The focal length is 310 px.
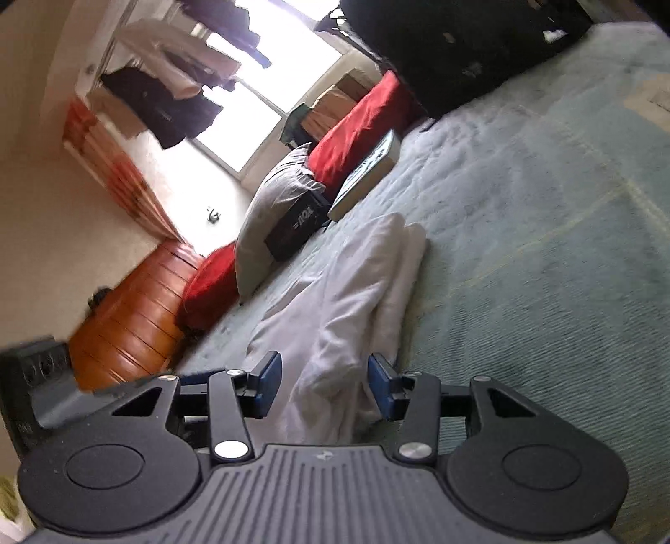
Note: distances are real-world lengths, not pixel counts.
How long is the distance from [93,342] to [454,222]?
64.61 inches

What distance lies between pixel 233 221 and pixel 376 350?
2.612 metres

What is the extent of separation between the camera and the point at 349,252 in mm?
243

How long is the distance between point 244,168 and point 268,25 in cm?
141.0

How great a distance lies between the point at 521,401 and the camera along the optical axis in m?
0.071

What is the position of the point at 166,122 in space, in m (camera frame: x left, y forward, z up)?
(0.989, 1.567, 1.033)

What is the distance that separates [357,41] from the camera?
4.954ft

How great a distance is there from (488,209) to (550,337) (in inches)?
4.85

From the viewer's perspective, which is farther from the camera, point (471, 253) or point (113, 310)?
point (113, 310)

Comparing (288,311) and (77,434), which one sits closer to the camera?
(77,434)

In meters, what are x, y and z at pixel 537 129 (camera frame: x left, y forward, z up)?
(-0.185, 0.199, 0.138)

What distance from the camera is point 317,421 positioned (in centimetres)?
14.2

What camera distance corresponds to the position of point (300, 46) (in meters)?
2.010

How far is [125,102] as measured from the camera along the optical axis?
1.479 m

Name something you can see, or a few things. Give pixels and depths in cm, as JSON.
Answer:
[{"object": "shirt", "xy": [347, 293], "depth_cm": 20.7}]

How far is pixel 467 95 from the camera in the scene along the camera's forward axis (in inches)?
17.62

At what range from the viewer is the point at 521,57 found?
317 millimetres

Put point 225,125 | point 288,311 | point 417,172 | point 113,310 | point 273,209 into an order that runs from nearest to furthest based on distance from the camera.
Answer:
point 288,311 < point 417,172 < point 273,209 < point 113,310 < point 225,125
